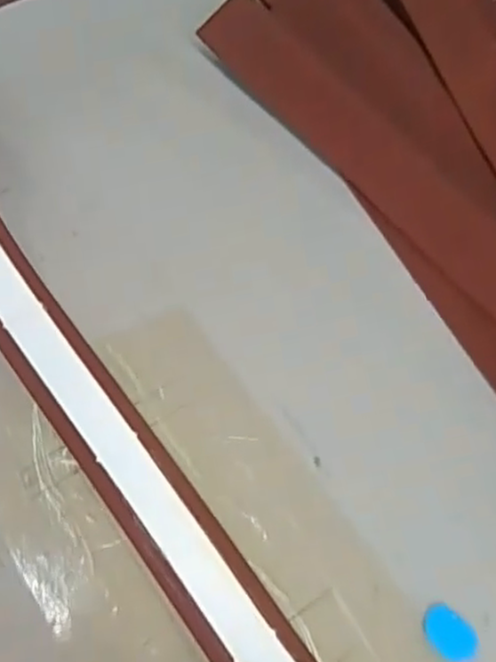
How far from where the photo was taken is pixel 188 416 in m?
0.331

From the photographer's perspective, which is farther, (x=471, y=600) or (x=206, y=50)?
(x=206, y=50)

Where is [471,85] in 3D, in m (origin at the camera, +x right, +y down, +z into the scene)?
(0.115, -0.131, 0.408)

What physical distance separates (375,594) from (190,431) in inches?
4.07

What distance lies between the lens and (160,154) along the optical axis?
1.257 feet

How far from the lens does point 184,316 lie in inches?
14.00

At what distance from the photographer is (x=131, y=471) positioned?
312 millimetres

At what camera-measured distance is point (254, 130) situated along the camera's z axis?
1.316 ft

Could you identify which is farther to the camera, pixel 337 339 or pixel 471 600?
pixel 337 339

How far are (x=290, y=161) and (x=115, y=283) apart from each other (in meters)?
0.118

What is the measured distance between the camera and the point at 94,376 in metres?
0.331

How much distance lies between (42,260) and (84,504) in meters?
0.128

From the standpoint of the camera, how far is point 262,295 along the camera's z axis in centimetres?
36.4

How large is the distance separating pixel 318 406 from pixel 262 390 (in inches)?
1.06

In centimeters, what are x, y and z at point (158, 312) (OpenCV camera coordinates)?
(-4.7, -0.9, 35.5)

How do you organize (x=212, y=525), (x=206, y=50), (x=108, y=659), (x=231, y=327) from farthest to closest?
(x=206, y=50)
(x=231, y=327)
(x=212, y=525)
(x=108, y=659)

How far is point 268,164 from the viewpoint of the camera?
392 mm

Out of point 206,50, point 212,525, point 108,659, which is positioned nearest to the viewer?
point 108,659

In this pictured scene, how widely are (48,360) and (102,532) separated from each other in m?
0.084

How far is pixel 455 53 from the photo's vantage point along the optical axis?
0.420 m

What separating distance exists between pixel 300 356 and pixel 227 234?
0.075 m

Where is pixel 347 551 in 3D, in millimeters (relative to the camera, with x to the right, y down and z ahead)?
(40, 95, 319)
